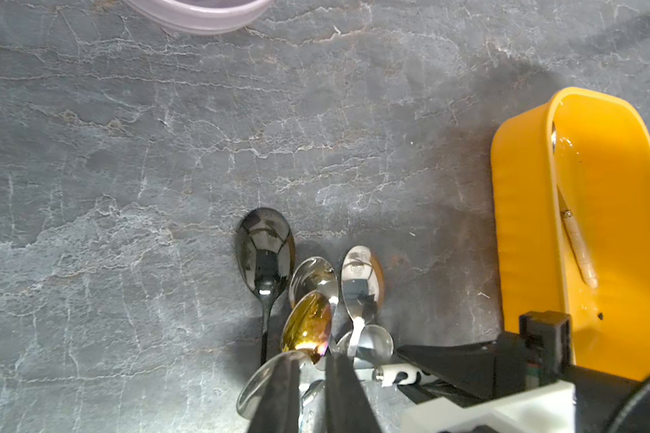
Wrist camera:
How far ahead, along the approach direction, is the spoon near column 267, row 252 from the gripper fingers? -> 4.8 inches
Can you confirm the jaws are lined up with the spoon near column 267, row 252 to within 1.1 inches? (Y/N) -> N
